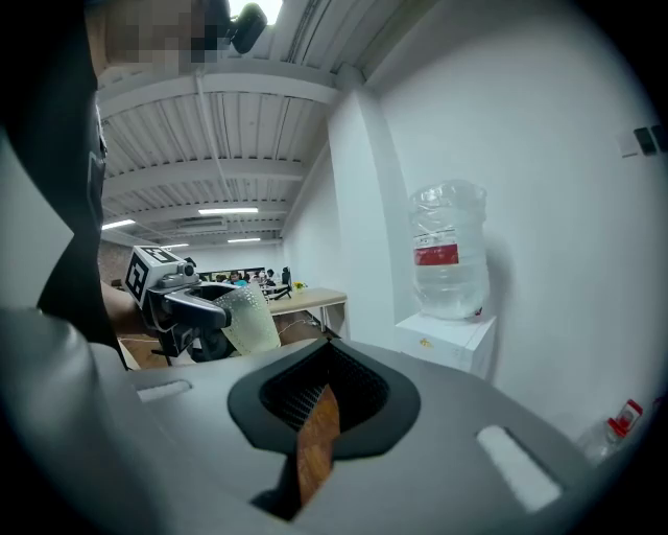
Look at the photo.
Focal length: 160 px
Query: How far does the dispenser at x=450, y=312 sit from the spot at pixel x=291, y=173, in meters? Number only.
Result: 2.98
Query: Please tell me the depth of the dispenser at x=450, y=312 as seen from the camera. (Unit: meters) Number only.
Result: 0.45
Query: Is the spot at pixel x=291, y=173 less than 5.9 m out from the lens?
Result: Yes.
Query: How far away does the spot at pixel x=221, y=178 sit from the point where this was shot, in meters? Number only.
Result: 1.97
